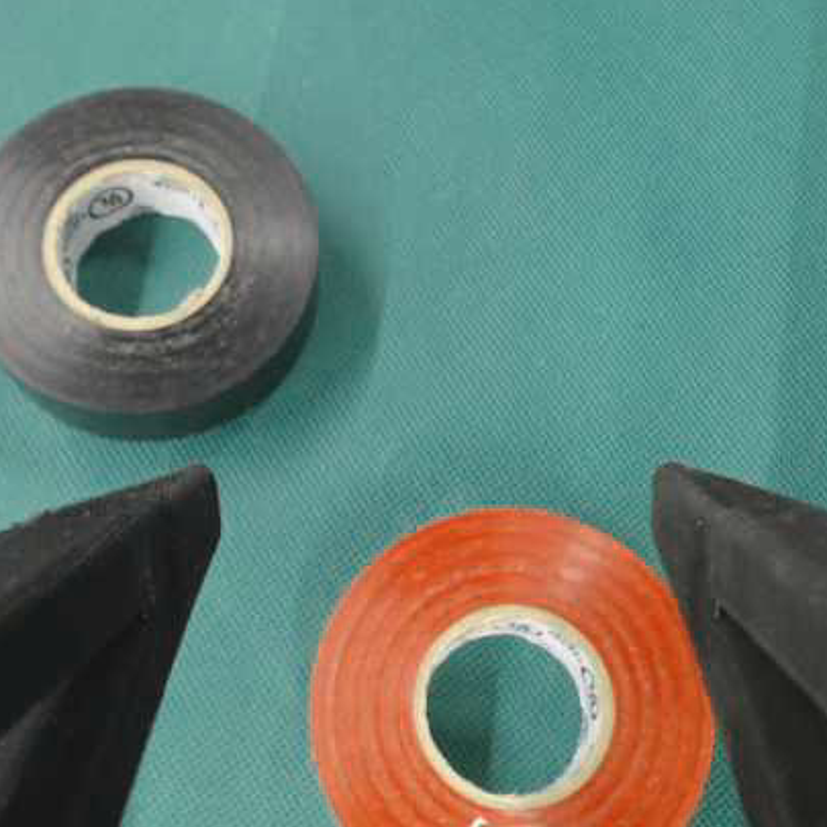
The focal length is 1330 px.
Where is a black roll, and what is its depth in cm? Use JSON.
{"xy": [107, 158], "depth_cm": 26.1}
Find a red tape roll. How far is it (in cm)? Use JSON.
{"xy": [533, 576], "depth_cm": 24.4}
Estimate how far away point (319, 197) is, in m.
0.282
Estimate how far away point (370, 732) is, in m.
0.232
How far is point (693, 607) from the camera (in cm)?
14.1
